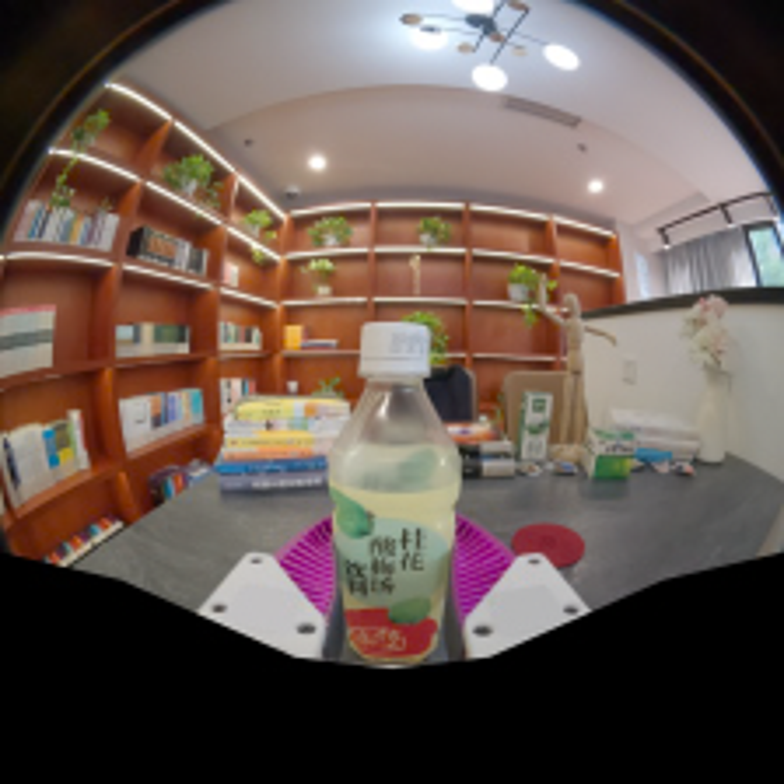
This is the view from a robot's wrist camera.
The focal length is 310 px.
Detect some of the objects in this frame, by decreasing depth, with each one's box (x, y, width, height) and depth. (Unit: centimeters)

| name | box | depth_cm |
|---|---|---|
| green potted plant | [301, 259, 35, 39] | 244.1 |
| green potted plant | [402, 312, 46, 56] | 239.2 |
| green potted plant | [308, 217, 46, 31] | 233.1 |
| green potted plant | [416, 217, 36, 31] | 229.9 |
| white vase | [508, 284, 20, 17] | 223.3 |
| green potted plant | [508, 262, 48, 64] | 218.7 |
| chair | [424, 364, 56, 56] | 111.7 |
| chair | [500, 371, 70, 73] | 110.6 |
| green and white carton | [518, 392, 35, 70] | 52.3 |
| wooden mannequin figure | [536, 280, 80, 182] | 51.5 |
| book | [220, 472, 109, 18] | 41.3 |
| red round coaster | [511, 522, 73, 45] | 26.0 |

